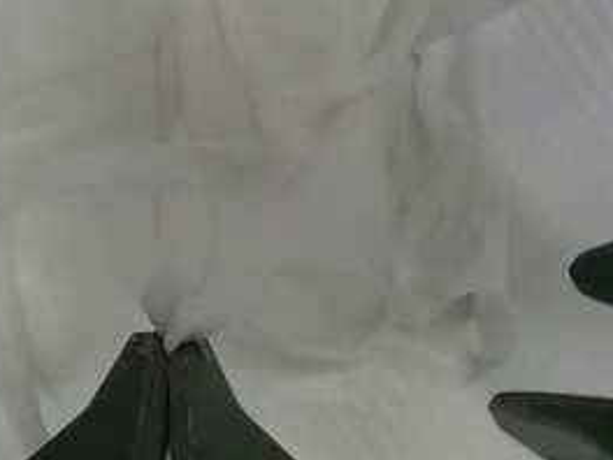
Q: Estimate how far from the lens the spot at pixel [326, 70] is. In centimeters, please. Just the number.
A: 19.7
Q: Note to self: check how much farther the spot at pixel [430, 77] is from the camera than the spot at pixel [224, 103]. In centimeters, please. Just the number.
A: 3.5
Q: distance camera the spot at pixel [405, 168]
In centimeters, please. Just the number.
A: 22.0
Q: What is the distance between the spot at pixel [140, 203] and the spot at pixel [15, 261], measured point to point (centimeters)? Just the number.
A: 2.8
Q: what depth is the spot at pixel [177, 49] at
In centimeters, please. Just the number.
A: 18.4
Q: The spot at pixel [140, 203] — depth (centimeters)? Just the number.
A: 18.6
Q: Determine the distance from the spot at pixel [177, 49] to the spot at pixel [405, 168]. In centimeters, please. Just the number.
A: 6.5
